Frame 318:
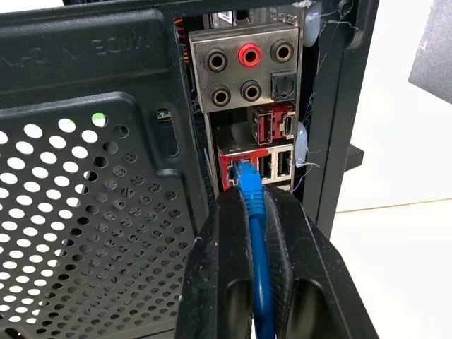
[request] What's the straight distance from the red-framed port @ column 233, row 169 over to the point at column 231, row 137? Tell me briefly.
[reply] roughly 14 mm
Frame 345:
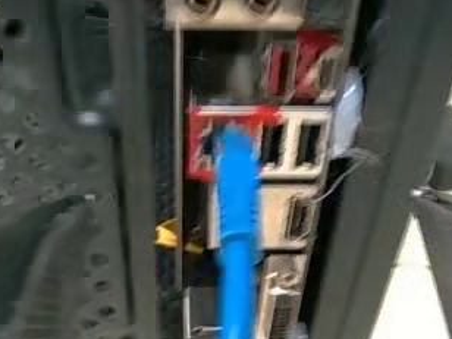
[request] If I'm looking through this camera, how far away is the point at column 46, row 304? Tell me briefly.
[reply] About 75 mm.
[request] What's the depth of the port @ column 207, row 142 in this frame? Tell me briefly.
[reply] It's about 128 mm away.
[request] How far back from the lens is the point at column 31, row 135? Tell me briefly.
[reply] Estimated at 119 mm.
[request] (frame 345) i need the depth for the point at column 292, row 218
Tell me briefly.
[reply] It's roughly 143 mm from the lens.
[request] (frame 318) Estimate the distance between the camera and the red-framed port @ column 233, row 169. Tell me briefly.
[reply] I'd say 117 mm.
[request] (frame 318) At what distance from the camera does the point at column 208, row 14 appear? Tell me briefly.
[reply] 91 mm.
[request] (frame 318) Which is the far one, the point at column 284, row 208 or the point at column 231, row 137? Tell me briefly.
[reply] The point at column 231, row 137 is further away.
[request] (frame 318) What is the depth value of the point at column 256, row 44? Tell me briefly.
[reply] I'd say 92 mm.
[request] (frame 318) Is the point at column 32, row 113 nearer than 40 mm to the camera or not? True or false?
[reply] false
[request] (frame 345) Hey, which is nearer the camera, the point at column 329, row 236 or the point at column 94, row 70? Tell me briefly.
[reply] The point at column 94, row 70, I think.
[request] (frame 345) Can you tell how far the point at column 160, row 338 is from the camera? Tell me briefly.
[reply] It's 171 mm away.
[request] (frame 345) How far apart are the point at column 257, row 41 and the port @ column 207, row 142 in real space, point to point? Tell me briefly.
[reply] It comes to 25 mm.
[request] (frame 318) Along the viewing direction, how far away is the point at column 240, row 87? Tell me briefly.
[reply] 99 mm.
